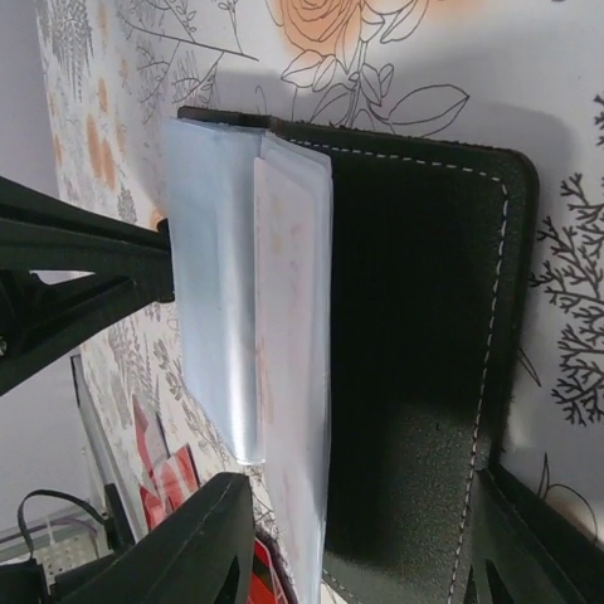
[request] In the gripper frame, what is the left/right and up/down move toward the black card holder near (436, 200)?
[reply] right: 0.4 inches; up: 1.9 inches
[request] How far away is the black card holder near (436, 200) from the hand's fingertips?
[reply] roughly 2.1 inches
